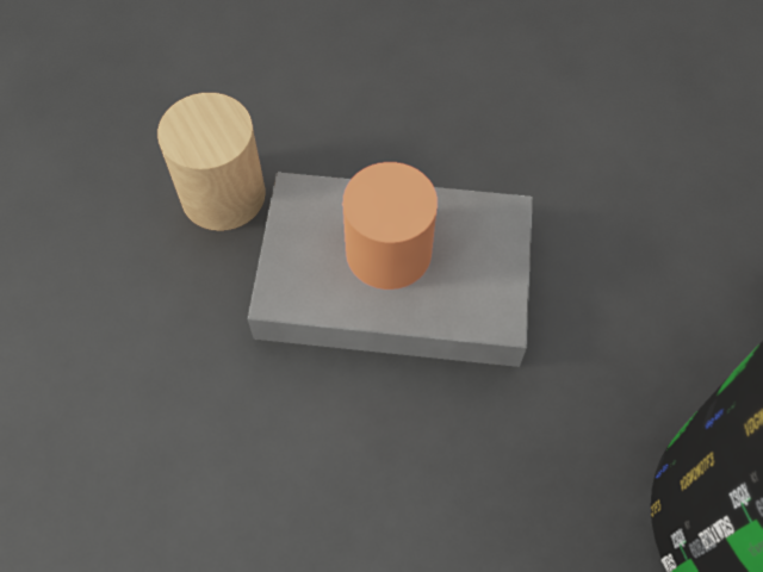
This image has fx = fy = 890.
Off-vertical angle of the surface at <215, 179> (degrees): 0 degrees
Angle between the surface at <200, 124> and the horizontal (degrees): 0 degrees
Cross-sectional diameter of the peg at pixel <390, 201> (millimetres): 29 millimetres
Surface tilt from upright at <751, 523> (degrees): 0 degrees
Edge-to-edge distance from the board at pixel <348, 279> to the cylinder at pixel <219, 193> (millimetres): 6 millimetres
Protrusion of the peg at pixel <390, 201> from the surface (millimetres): 32 millimetres
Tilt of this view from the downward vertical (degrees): 27 degrees
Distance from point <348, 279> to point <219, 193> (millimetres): 54 millimetres
